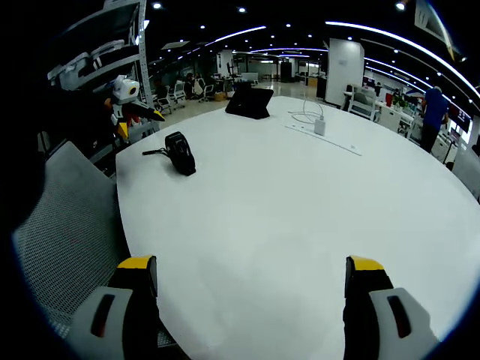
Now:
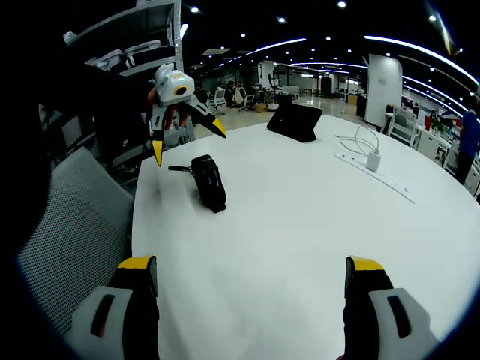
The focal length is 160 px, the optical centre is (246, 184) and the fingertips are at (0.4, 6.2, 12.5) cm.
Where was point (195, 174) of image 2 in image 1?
[168, 149]
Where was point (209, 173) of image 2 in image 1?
[180, 144]
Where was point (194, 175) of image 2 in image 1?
[167, 150]
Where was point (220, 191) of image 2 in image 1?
[190, 158]
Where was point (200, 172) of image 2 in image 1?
[172, 145]
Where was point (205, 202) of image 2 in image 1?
[178, 169]
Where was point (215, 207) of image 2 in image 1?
[187, 172]
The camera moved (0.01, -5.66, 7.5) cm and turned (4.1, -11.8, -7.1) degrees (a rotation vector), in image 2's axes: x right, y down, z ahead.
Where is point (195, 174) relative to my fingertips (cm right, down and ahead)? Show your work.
In image 1: (168, 149)
Lens distortion: too large to triangulate
Estimated depth ≈ 28.3 cm
Right of the camera ≈ -9.4 cm
Down from the camera ≈ -1.9 cm
From the fingertips = (right, down, depth) - fingertips = (-9.4, -1.9, 28.3) - (0.4, 6.2, 12.5) = (-9.8, -8.1, 15.8) cm
Is that point where the fingertips would close? no
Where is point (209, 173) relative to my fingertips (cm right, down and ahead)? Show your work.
In image 1: (180, 144)
Lens distortion: too large to triangulate
Estimated depth ≈ 27.4 cm
Right of the camera ≈ -6.5 cm
Down from the camera ≈ -1.9 cm
From the fingertips = (right, down, depth) - fingertips = (-6.5, -1.9, 27.4) - (0.4, 6.2, 12.5) = (-6.9, -8.1, 14.9) cm
Is that point where the fingertips would close? no
